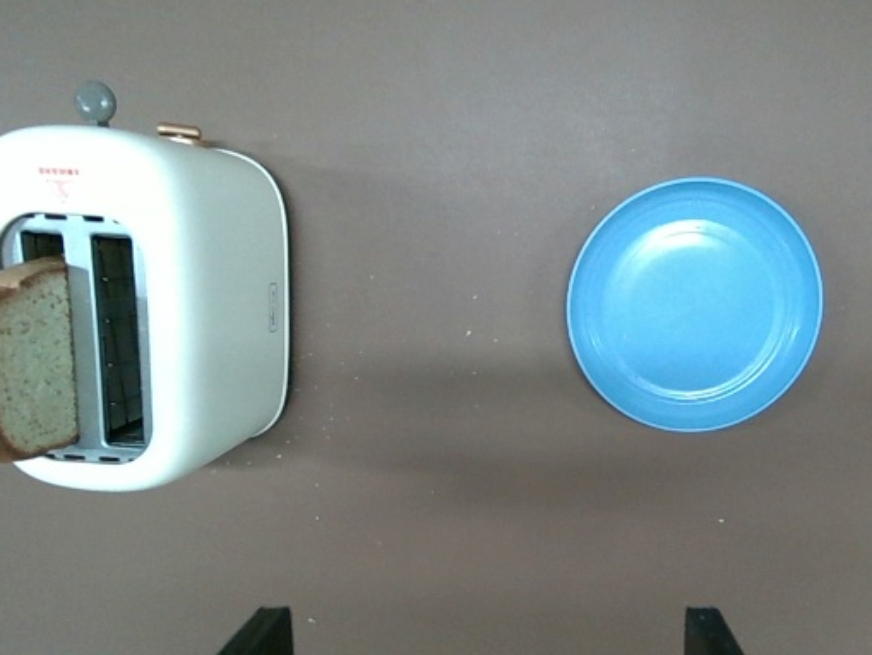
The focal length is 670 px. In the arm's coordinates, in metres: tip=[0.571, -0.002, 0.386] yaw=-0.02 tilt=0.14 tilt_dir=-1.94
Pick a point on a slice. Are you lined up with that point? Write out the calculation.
Slice: at (26, 354)
Going straight down, the gripper lands at: (543, 340)
Error right in the picture ≈ -0.279 m
Error up in the picture ≈ 0.031 m, ignoring height (the point only appears below the landing spot because of the viewpoint)
Picture right, in the arm's axes = (cos(yaw), sin(yaw)) = (cos(-0.02), sin(-0.02)) = (1.000, -0.020)
Picture up, in the arm's axes = (-sin(yaw), cos(yaw)) = (0.020, 1.000)
Move = error right * picture right + error up * picture up = -0.279 * (1.000, -0.020) + 0.031 * (0.020, 1.000) = (-0.278, 0.037) m
New position = tip + move = (0.571, -0.002) + (-0.278, 0.037) = (0.293, 0.035) m
Length of the move = sqrt((-0.278)^2 + 0.037^2) = 0.280 m
Lined up (within 0.02 m)? 0.280 >= 0.02, so no
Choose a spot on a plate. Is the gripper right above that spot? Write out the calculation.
Plate: at (696, 300)
Going straight down, the gripper lands at: (543, 340)
Error right in the picture ≈ 0.123 m
Error up in the picture ≈ 0.032 m
Picture right, in the arm's axes = (cos(yaw), sin(yaw)) = (cos(-0.02), sin(-0.02)) = (1.000, -0.020)
Picture up, in the arm's axes = (-sin(yaw), cos(yaw)) = (0.020, 1.000)
Move = error right * picture right + error up * picture up = 0.123 * (1.000, -0.020) + 0.032 * (0.020, 1.000) = (0.124, 0.030) m
New position = tip + move = (0.571, -0.002) + (0.124, 0.030) = (0.695, 0.028) m
Length of the move = sqrt(0.124^2 + 0.030^2) = 0.128 m
Lined up (within 0.02 m)? 0.128 >= 0.02, so no
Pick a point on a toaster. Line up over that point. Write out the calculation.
Toaster: at (168, 225)
Going straight down, the gripper lands at: (543, 340)
Error right in the picture ≈ -0.211 m
Error up in the picture ≈ 0.099 m
Picture right, in the arm's axes = (cos(yaw), sin(yaw)) = (cos(-0.02), sin(-0.02)) = (1.000, -0.020)
Picture up, in the arm's axes = (-sin(yaw), cos(yaw)) = (0.020, 1.000)
Move = error right * picture right + error up * picture up = -0.211 * (1.000, -0.020) + 0.099 * (0.020, 1.000) = (-0.209, 0.103) m
New position = tip + move = (0.571, -0.002) + (-0.209, 0.103) = (0.362, 0.101) m
Length of the move = sqrt((-0.209)^2 + 0.103^2) = 0.233 m
Already lined up (within 0.02 m)? 0.233 >= 0.02, so no
